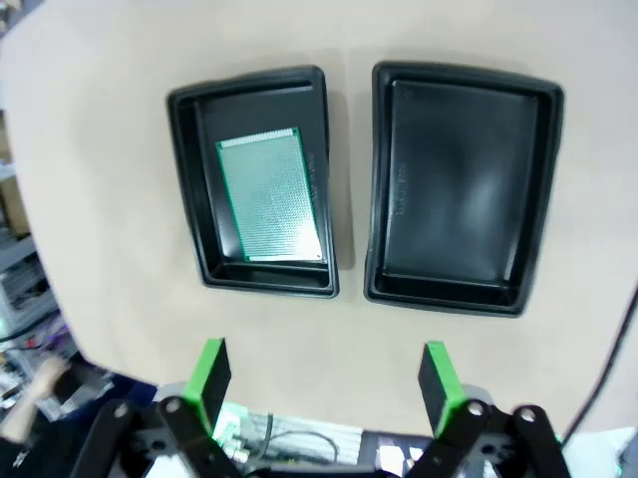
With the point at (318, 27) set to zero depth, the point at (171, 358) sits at 22 cm.
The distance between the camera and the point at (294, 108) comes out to 28 cm.
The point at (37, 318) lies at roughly 115 cm from the camera.
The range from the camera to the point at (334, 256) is 29 cm.
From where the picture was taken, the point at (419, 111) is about 25 cm away.
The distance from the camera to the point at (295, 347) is 39 cm.
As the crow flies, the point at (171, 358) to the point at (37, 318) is 120 cm.
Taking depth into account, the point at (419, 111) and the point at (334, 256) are 14 cm apart.
